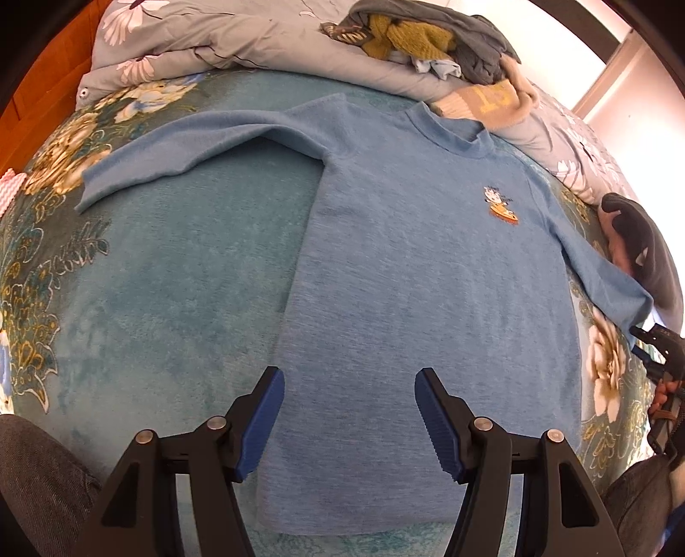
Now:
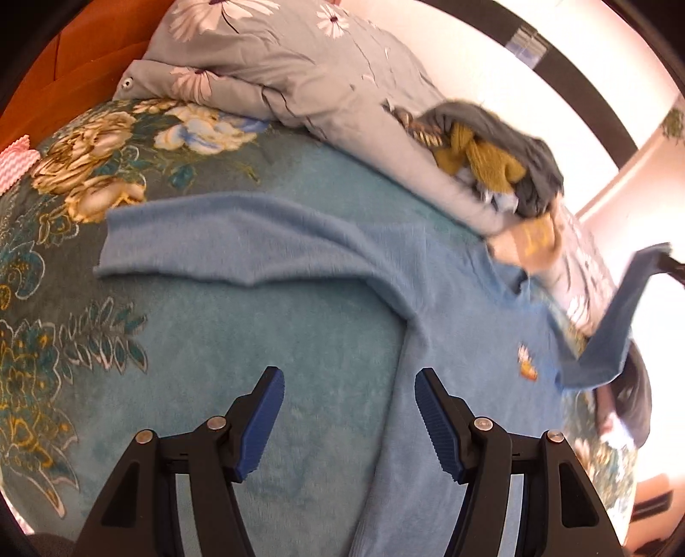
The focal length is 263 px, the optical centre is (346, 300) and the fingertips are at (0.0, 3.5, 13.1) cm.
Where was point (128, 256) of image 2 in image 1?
[98, 189]
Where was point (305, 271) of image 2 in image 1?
[221, 146]
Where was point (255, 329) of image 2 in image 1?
[187, 199]
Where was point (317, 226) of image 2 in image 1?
[239, 118]
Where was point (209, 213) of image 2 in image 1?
[156, 141]
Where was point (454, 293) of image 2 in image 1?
[389, 143]
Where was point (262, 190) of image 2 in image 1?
[196, 113]
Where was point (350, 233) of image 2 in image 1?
[270, 116]
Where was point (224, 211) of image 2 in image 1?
[167, 136]
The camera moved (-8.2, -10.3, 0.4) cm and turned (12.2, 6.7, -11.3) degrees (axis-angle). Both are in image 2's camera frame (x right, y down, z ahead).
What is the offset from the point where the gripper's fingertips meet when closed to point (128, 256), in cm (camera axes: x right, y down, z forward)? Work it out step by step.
Match in image 1: (98, 189)
Lens distortion: too large to triangulate
Depth by eye ≈ 16.4 cm
Right of the camera ≈ -18.6 cm
Down from the camera ≈ -3.7 cm
Offset = (right, down, depth) − fingertips = (-18.6, -3.7, 16.4) − (0.0, 3.5, 13.1) = (-18.6, -7.2, 3.3) cm
Between the fingers? no
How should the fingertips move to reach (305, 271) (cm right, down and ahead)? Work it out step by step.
Match in image 1: (221, 146)
Lens distortion: too large to triangulate
Depth by eye ≈ 21.7 cm
Right of the camera = (x − centre x) × depth ÷ focal length = (305 − 346) × 21.7 ÷ 263 = -3.4 cm
Down from the camera = (y − centre y) × depth ÷ focal length = (271 − 300) × 21.7 ÷ 263 = -2.4 cm
Offset = (right, down, depth) − fingertips = (-3.4, -2.4, 21.7) − (0.0, 3.5, 13.1) = (-3.4, -5.9, 8.6) cm
Between the fingers? no
